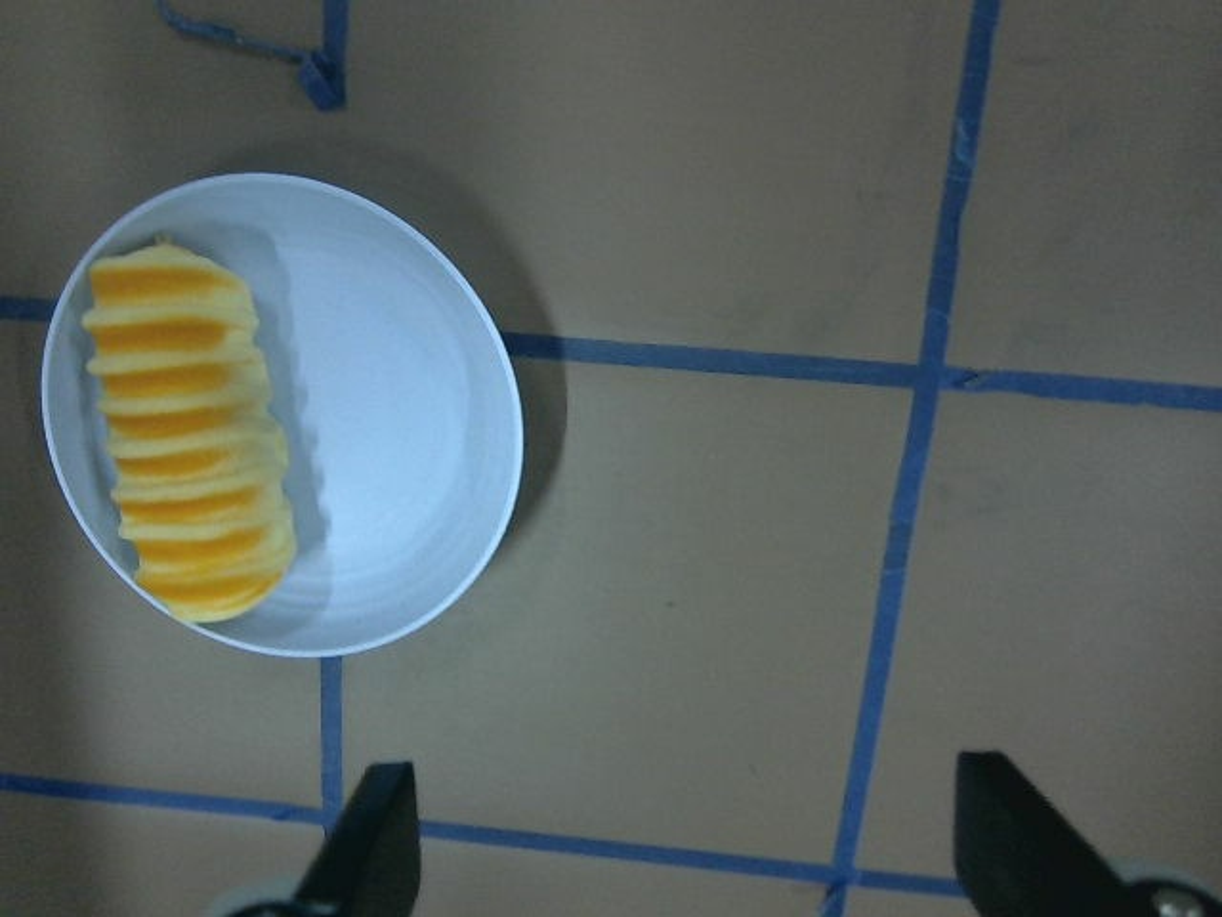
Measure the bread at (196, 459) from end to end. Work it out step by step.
Real size ≈ 15.1 cm
Endpoints: (154, 246), (228, 618)
Size in pixels = √((228 - 154)² + (618 - 246)²) = 379 px
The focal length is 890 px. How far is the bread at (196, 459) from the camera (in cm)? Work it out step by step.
Depth = focal length · real size / size in pixels = 890 · 15.1 / 379 = 35.5 cm
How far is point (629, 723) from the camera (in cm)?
40.7
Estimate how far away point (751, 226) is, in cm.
34.9
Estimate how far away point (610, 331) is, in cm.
36.4
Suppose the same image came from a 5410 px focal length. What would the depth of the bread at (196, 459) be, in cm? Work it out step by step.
Depth = focal length · real size / size in pixels = 5410 · 15.1 / 379 = 215.5 cm
